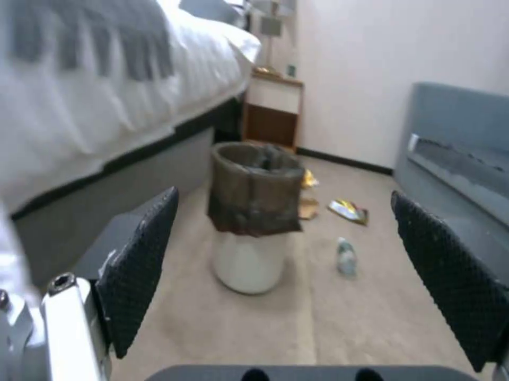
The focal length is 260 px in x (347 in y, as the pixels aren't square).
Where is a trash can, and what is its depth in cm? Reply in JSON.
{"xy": [257, 179], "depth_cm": 55.1}
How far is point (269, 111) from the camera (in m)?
1.77
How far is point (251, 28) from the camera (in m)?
1.84
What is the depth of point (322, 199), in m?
1.30
